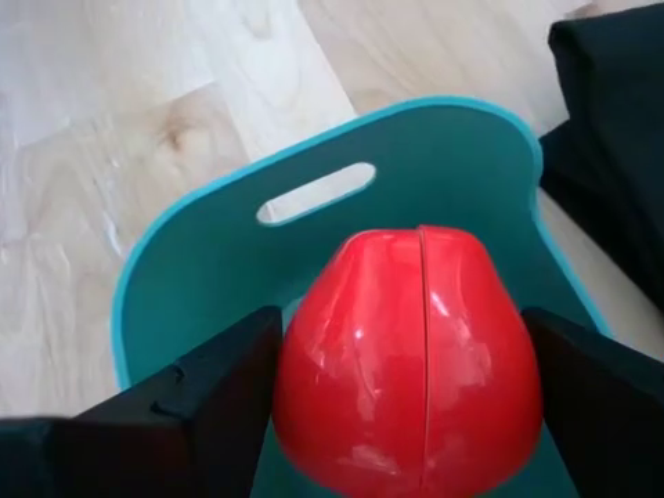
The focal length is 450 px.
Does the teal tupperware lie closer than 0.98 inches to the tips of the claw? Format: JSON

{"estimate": false}

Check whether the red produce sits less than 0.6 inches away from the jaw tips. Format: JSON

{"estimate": false}

